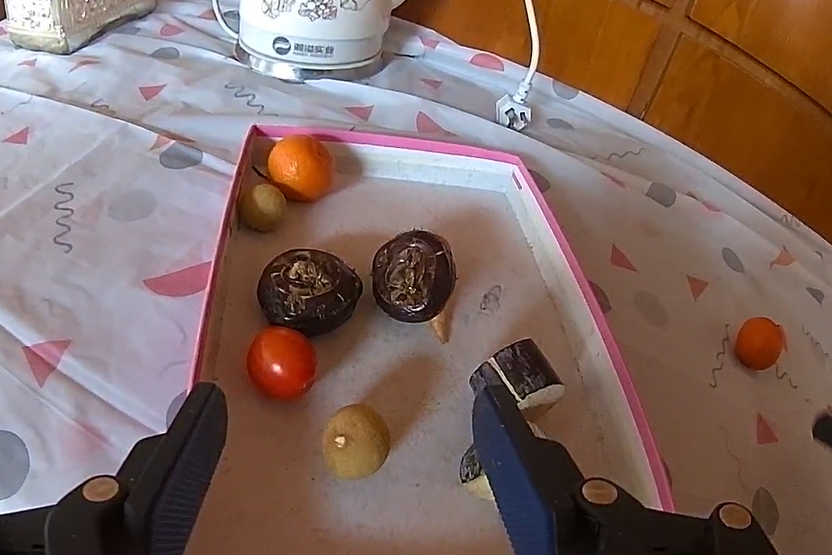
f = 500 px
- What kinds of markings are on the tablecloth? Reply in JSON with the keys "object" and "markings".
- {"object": "tablecloth", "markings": ["pink and red shapes", "grey ovals", "squiggly lines"]}
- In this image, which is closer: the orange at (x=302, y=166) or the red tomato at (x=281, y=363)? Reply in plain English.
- Out of the orange at (x=302, y=166) and the red tomato at (x=281, y=363), closest to the camera is the red tomato.
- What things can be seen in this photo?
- There is a shallow box with a pink rim holding an orange fruit, a tomato, two brownish round fruits and dark purple-black pieces, plus another orange fruit, a kettle, a plug on a white cord and a patterned tablecloth.
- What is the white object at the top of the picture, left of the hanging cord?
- An electric kettle
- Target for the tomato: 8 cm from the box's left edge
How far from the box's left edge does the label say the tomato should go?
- 8 cm
